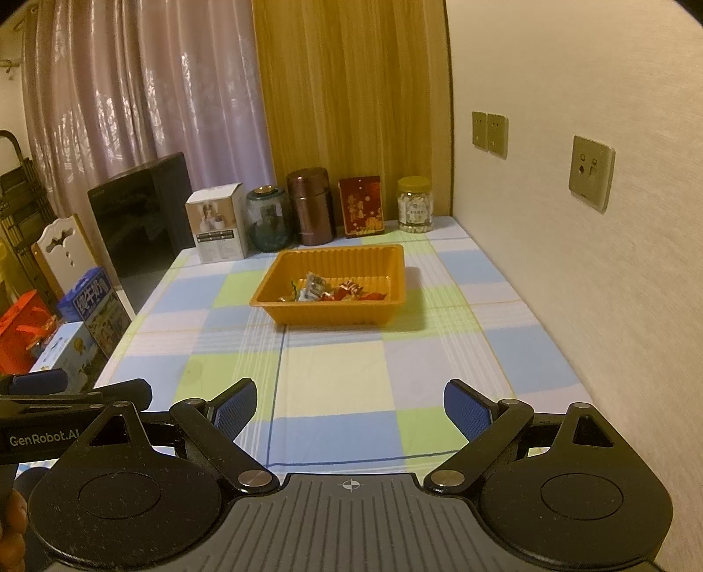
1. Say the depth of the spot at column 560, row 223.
That's 43.0 cm.
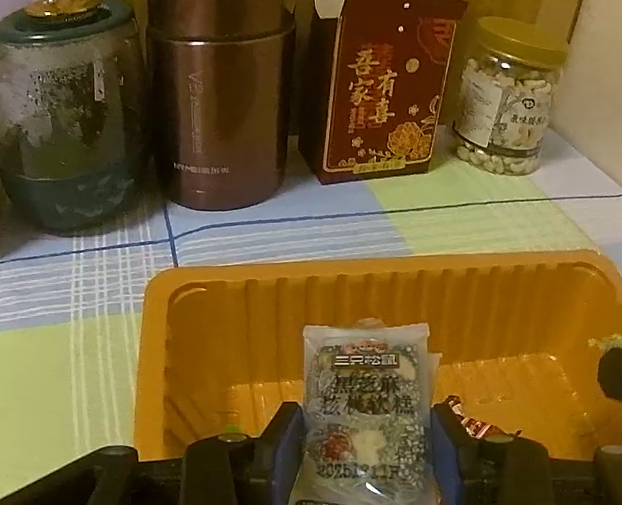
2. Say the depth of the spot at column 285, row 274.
That's 26.8 cm.
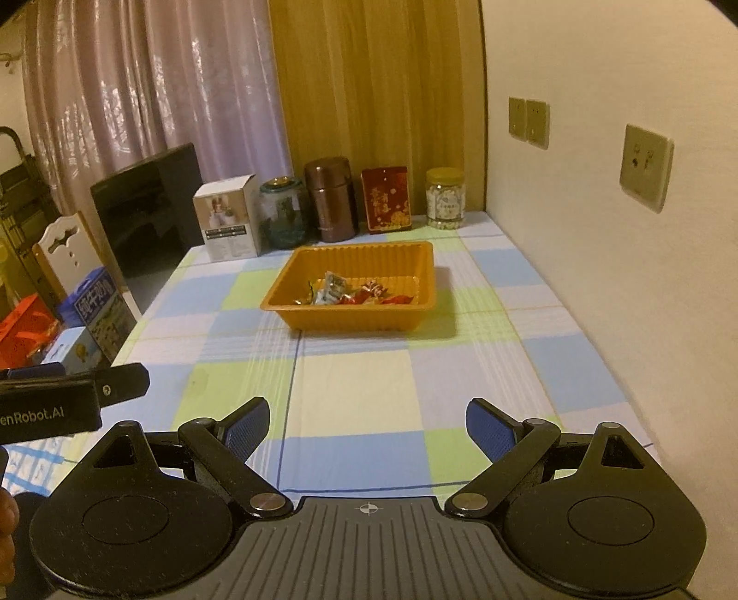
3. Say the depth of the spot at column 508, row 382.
That's 43.1 cm.
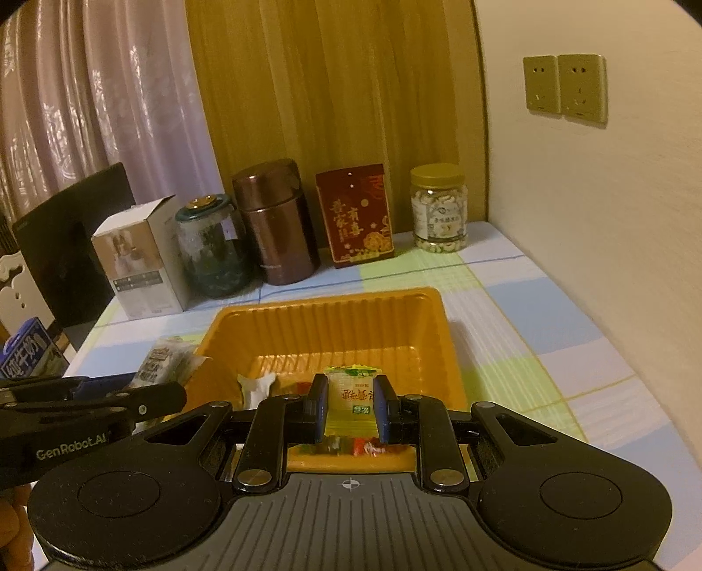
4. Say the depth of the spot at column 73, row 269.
That's 63.8 cm.
